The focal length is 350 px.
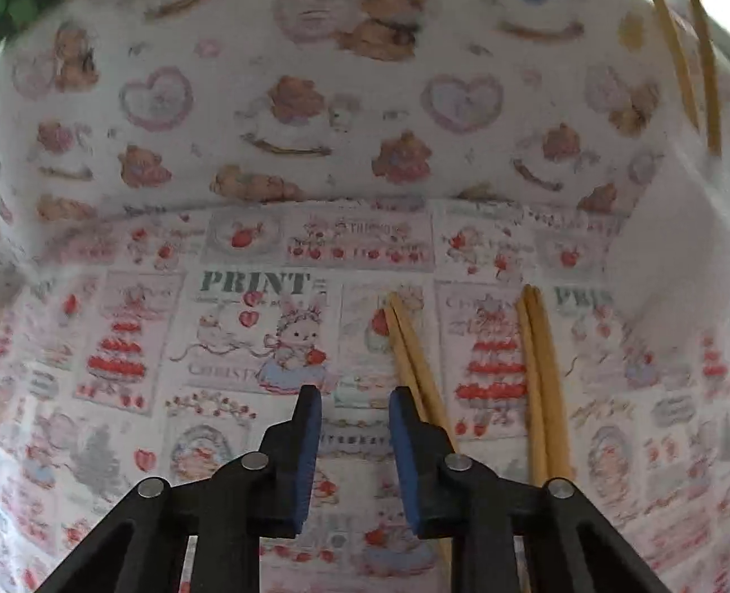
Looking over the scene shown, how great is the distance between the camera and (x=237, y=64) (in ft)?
0.343

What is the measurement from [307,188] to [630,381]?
19.3cm

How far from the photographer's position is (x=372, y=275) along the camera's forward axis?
158 mm

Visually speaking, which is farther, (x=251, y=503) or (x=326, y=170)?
(x=326, y=170)

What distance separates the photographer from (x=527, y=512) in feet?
0.204

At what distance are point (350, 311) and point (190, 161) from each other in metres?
0.107

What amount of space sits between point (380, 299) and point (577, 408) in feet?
0.337

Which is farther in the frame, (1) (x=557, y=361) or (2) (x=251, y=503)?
(1) (x=557, y=361)

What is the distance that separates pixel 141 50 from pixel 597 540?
0.672ft

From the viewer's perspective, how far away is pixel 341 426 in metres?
0.124

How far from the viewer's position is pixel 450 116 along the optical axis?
5.28 inches

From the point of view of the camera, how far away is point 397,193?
0.177 metres

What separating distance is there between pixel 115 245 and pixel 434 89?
0.613ft

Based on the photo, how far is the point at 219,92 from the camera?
11.5cm

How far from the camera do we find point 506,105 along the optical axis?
127 millimetres

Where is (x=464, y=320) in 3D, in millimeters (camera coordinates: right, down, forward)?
(44, 10, 147)

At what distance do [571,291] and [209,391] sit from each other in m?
0.178

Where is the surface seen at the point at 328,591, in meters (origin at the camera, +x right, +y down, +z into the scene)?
(-0.012, 0.106, 0.090)

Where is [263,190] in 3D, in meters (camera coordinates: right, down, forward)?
(-0.052, -0.055, 0.168)

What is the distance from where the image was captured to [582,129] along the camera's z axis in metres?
0.132

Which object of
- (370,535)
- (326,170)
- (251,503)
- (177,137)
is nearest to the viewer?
(251,503)

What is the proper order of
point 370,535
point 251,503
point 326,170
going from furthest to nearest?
point 326,170, point 370,535, point 251,503

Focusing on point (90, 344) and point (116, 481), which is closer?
point (116, 481)
